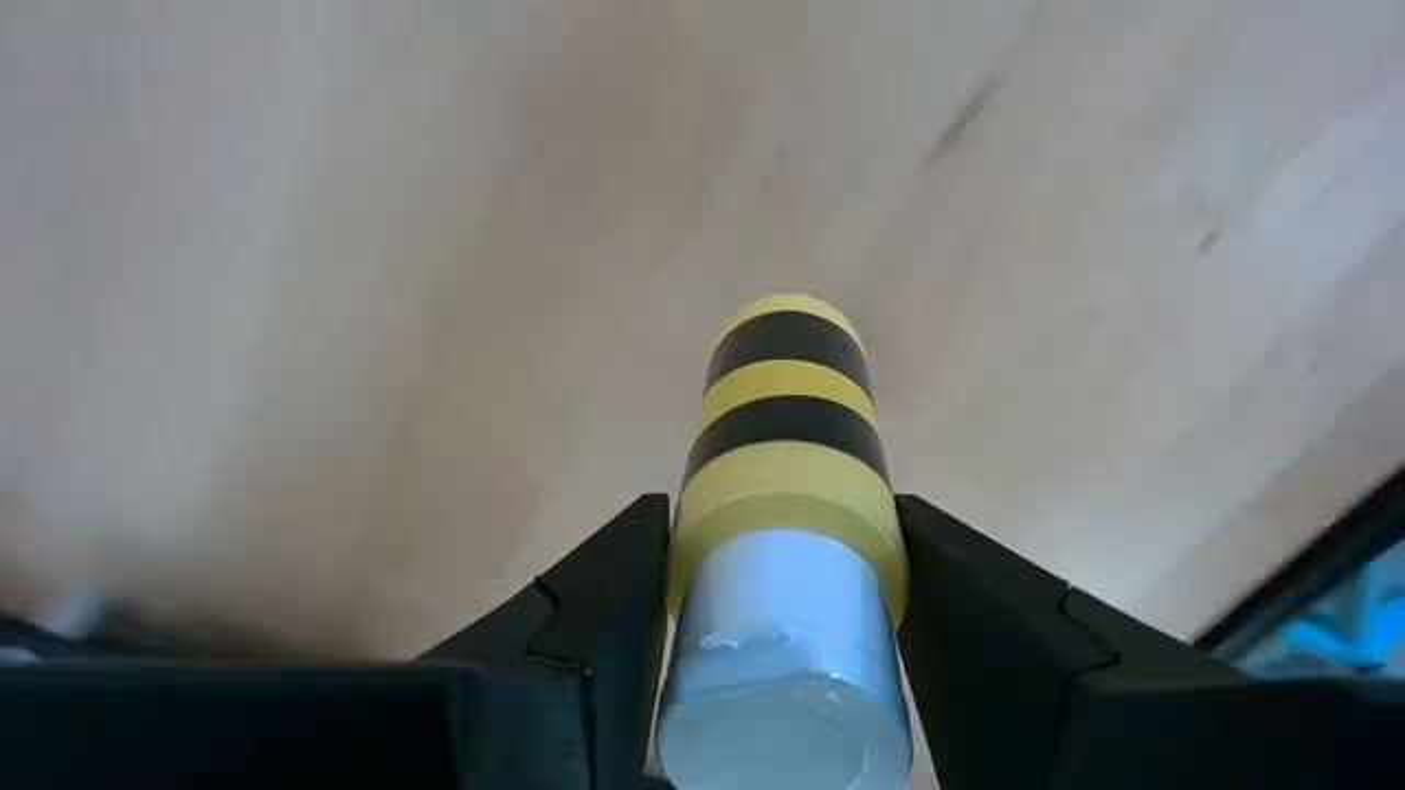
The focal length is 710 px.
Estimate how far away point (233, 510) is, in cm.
22.6
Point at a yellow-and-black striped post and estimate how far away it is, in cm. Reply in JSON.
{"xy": [787, 470], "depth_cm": 8.8}
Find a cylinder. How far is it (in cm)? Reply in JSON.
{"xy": [782, 712], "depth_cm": 6.8}
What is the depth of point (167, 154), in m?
0.172
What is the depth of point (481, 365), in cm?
20.8
